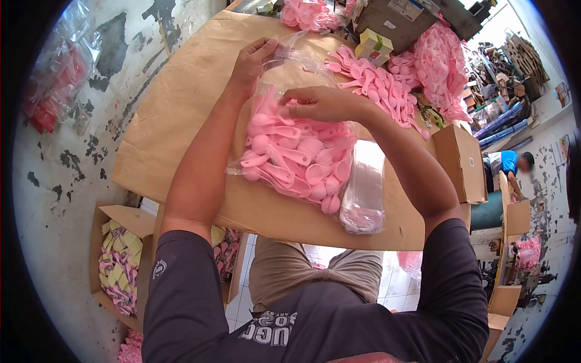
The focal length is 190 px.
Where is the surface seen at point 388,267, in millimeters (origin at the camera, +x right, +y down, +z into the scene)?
(795, 797, 1350)

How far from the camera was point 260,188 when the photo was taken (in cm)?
34.9

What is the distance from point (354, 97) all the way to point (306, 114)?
0.08 metres

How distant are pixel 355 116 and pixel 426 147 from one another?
0.41 meters

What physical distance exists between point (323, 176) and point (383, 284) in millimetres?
1562

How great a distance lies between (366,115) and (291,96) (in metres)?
0.14

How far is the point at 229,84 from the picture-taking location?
299 mm

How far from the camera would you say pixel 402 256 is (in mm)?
701

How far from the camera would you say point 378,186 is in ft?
1.26

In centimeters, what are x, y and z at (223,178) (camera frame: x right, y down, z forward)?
(-12.7, 0.3, 30.4)

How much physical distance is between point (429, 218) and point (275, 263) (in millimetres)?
448

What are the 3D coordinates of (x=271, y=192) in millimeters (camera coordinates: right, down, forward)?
(-48, 30, 347)

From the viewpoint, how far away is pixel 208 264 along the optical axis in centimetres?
21.8

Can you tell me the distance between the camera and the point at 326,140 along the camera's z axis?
35.6cm

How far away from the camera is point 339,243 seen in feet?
1.19

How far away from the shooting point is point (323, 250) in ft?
4.14

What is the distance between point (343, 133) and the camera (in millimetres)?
359
